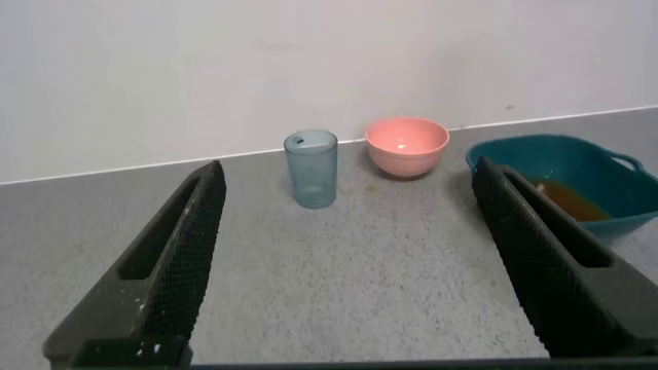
Input: Check whether the width of the cup at pixel (314, 193) is under 4 cm. Reply YES or NO.
Output: NO
Input: How long is the cup at pixel (314, 193)?
Output: ~12.9 cm
Input: What's the depth to the bowl at pixel (407, 140)?
Output: ~65.2 cm
